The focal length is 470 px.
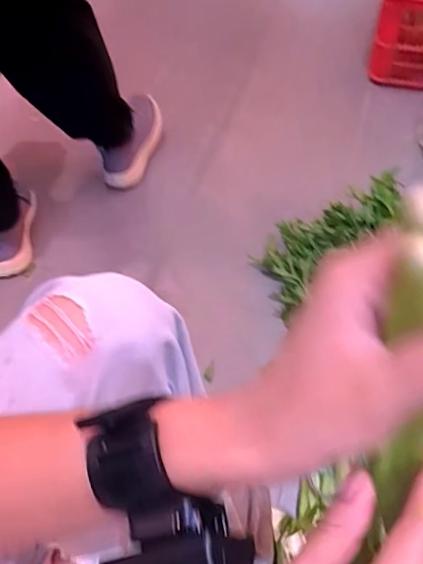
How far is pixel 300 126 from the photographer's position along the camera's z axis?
4.360 ft

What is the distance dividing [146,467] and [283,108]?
1.269 m

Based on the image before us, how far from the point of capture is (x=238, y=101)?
1.357 metres

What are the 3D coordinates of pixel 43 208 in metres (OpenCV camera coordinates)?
(-0.385, -0.171, 1.140)

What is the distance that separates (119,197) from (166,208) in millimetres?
111

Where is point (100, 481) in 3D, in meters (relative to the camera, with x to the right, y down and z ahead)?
(-0.049, 0.088, 0.211)

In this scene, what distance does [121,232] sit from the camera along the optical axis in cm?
118.9

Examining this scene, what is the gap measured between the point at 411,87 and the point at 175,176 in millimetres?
680

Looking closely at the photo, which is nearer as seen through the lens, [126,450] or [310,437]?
[310,437]

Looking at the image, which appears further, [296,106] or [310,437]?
[296,106]

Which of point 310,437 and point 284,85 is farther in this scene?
point 284,85

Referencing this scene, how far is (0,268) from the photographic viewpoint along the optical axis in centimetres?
99.0

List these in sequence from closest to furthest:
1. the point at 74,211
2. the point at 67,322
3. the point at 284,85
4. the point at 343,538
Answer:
the point at 343,538, the point at 67,322, the point at 74,211, the point at 284,85

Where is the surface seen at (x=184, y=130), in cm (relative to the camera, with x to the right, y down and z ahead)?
(-7.0, -41.7, 132.7)

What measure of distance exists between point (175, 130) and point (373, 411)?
1266 millimetres

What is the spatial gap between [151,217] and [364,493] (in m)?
1.040

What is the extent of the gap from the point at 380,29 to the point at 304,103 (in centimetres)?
26.7

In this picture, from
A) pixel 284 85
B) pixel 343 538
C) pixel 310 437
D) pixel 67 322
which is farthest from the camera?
pixel 284 85

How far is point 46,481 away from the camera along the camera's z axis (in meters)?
0.225

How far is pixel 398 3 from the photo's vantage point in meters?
1.161

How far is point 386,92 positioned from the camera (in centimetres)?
129.3

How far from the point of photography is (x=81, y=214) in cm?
116.8

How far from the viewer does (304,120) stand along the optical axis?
1334 millimetres
